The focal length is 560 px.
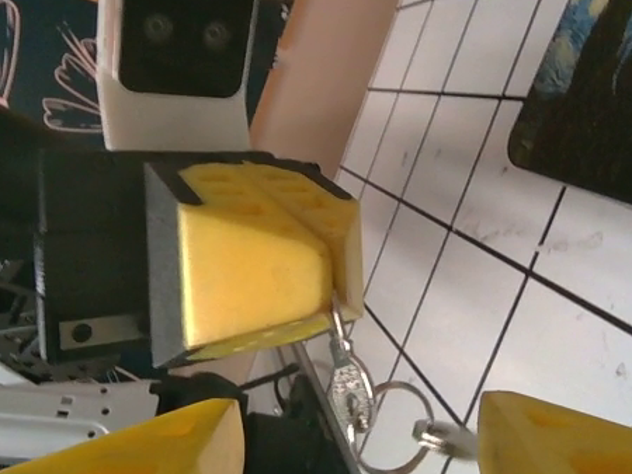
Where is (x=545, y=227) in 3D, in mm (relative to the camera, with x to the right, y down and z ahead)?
(130, -5, 306)

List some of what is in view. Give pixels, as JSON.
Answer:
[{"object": "wire ring", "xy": [396, 460]}, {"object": "key", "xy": [350, 380]}]

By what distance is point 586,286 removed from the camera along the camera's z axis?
266 mm

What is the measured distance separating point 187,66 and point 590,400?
22.1 cm

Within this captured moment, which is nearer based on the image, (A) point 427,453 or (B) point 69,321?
(B) point 69,321

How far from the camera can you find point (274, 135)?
0.72 meters

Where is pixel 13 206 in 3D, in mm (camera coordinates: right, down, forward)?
(-122, -12, 229)

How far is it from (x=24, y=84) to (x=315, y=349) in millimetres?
459

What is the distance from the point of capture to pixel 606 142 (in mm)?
174

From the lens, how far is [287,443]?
481mm

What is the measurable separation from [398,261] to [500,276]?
0.14 m

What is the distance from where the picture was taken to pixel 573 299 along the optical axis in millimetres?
272

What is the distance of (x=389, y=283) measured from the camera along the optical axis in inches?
18.52

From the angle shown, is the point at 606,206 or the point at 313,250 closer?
the point at 313,250

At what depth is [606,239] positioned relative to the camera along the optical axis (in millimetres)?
263

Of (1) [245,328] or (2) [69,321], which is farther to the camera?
(2) [69,321]

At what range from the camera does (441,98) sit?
475 millimetres

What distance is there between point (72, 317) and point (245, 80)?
0.09 m
